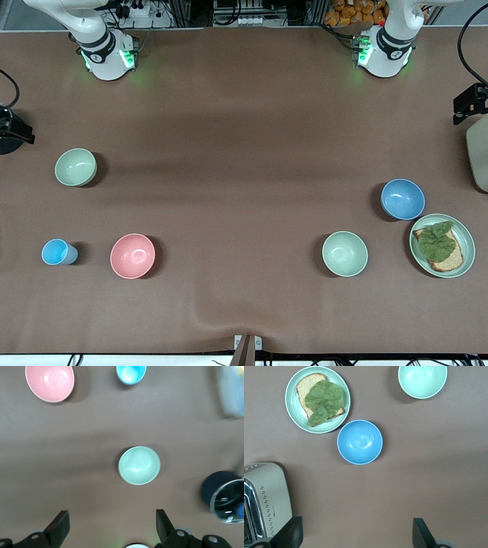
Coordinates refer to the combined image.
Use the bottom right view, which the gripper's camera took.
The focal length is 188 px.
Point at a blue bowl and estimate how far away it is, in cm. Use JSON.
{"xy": [359, 441], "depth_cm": 60.0}
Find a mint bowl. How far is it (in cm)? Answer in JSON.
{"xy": [422, 373], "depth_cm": 55.4}
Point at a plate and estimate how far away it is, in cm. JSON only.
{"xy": [292, 388], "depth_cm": 56.8}
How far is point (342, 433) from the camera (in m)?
0.56
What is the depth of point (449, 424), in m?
0.59
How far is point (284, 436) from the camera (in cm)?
61.3
